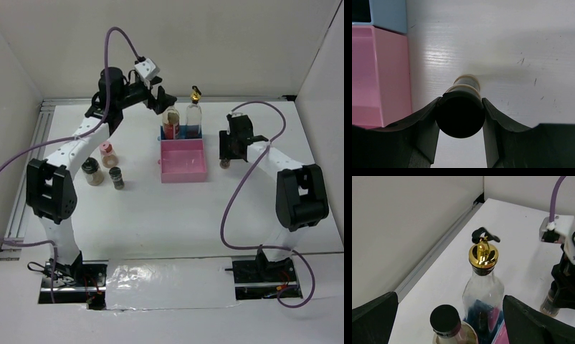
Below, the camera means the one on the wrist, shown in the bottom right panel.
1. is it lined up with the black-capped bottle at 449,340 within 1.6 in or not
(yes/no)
no
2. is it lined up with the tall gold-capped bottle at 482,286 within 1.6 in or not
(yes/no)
no
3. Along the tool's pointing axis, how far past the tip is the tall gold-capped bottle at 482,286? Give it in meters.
0.077 m
